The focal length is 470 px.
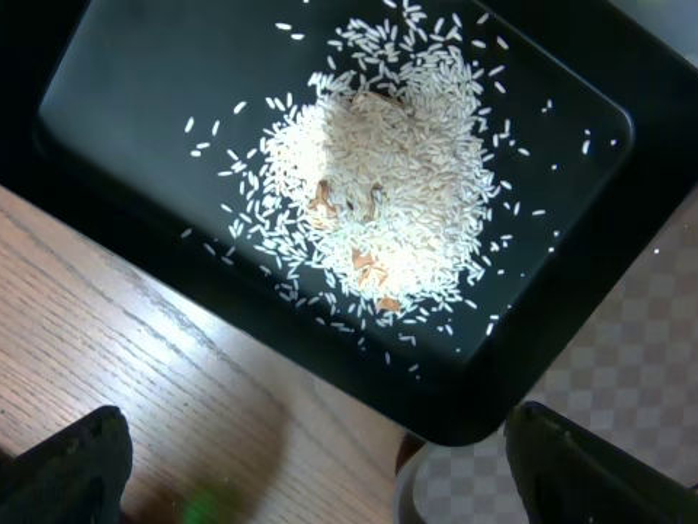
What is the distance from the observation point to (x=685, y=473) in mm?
276

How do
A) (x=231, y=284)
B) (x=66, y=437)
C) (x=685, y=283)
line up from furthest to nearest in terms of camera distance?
1. (x=685, y=283)
2. (x=231, y=284)
3. (x=66, y=437)

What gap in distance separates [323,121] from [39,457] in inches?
7.12

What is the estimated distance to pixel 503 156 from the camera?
230mm

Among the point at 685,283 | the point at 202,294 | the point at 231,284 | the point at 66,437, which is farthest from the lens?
the point at 685,283

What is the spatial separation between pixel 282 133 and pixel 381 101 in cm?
4.8

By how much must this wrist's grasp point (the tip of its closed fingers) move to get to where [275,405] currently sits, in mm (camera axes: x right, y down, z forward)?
(-32, 44, 160)

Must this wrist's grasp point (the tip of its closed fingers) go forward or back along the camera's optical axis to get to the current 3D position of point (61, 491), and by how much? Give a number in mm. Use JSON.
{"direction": "back", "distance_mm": 24}

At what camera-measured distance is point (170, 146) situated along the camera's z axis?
0.719 ft

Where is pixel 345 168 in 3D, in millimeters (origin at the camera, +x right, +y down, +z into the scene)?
(-2, -43, 217)

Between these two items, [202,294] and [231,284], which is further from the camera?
[231,284]

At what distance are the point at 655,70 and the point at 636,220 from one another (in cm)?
6.1

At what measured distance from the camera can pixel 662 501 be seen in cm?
6.2

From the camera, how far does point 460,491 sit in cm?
27.1

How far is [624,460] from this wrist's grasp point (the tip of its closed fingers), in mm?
54

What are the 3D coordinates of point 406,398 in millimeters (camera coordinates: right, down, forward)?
(28, 68, 239)

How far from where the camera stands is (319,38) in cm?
21.3

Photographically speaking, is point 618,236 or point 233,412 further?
point 233,412

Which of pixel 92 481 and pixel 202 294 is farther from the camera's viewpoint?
pixel 202 294

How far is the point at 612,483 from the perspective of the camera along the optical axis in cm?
6.8

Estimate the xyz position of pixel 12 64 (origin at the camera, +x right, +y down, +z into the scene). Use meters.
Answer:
(-0.142, -0.083, 0.187)

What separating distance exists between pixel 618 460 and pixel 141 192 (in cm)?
21.6

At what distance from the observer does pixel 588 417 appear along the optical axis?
0.264m

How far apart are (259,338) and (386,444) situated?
0.360ft

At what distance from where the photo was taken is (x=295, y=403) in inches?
10.06

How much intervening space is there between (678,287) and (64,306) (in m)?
0.316

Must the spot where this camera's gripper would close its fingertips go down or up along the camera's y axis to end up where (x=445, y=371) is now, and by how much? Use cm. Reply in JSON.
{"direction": "down", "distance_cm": 2.4}
